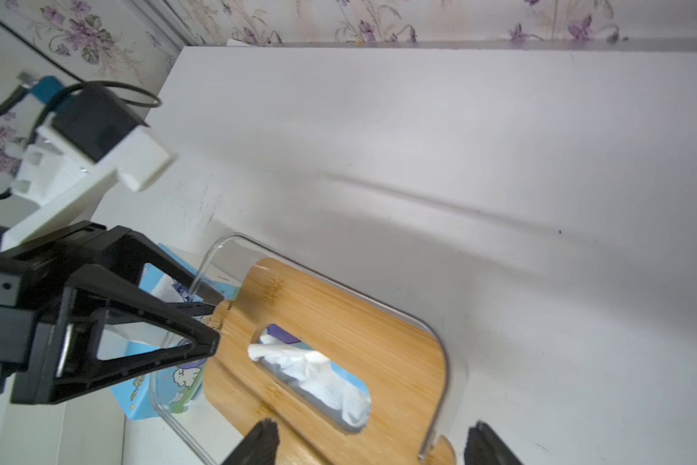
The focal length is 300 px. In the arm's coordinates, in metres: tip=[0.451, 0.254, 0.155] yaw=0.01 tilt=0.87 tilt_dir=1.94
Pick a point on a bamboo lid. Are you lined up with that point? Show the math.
Bamboo lid: at (352, 325)
Where the gripper would land if it went straight down: (413, 417)
Offset right in the image ≈ -0.037 m
Offset up in the image ≈ 0.045 m
Image right, in the arm's axes = (cos(yaw), sin(yaw)) = (cos(0.01), sin(0.01)) = (1.000, 0.010)
Image up, in the arm's axes = (-sin(yaw), cos(yaw)) = (-0.010, 1.000)
Move = offset right × image right + offset up × image up = -0.037 × (1.000, 0.010) + 0.045 × (-0.010, 1.000) = (-0.037, 0.045) m
Goal = tip + move = (0.451, 0.254) + (-0.037, 0.045) = (0.414, 0.299) m
Length of the move = √((-0.037)² + 0.045²) = 0.058 m
Lined up (within 0.02 m)? 0.058 ≥ 0.02, so no
